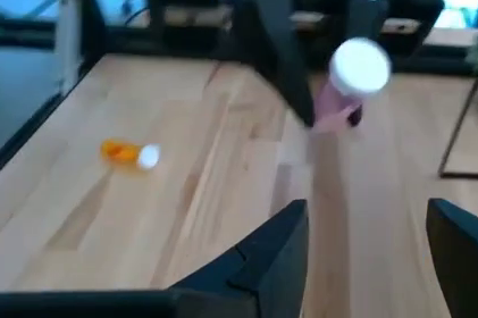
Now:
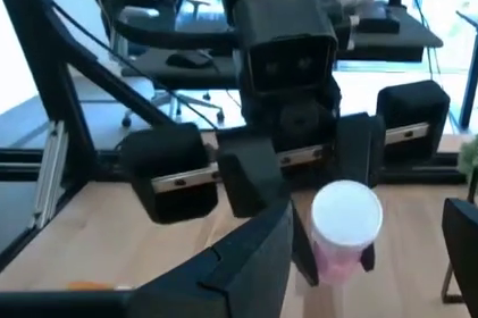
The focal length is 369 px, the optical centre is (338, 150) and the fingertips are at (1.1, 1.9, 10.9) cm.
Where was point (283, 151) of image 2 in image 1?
[299, 10]
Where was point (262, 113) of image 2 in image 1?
out of view
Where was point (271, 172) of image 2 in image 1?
[287, 25]
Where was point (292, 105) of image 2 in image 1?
out of view
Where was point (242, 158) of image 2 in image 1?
[261, 5]
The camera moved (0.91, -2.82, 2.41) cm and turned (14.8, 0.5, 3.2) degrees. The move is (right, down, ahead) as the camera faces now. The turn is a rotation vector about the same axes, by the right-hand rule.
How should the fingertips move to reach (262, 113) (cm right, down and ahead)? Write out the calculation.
Match in image 1: out of view, so can't triangulate
Estimated depth ≈ 21.3 cm
Right of the camera = (x - centre x) * depth / focal length = (262 - 338) * 21.3 / 369 = -4.4 cm
Down from the camera = (y - centre y) * depth / focal length = (113 - 150) * 21.3 / 369 = -2.1 cm
From the fingertips = (right, down, depth) - fingertips = (-4.4, -2.1, 21.3) - (1.1, 1.9, 10.9) = (-5.5, -4.0, 10.4) cm
Between the fingers? no
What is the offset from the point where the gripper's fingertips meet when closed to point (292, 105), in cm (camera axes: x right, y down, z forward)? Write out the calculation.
Match in image 1: out of view, so can't triangulate
Estimated depth ≈ 21.3 cm
Right of the camera = (x - centre x) * depth / focal length = (292 - 338) * 21.3 / 369 = -2.7 cm
Down from the camera = (y - centre y) * depth / focal length = (105 - 150) * 21.3 / 369 = -2.6 cm
From the fingertips = (right, down, depth) - fingertips = (-2.7, -2.6, 21.3) - (1.1, 1.9, 10.9) = (-3.8, -4.5, 10.4) cm
Between the fingers? no
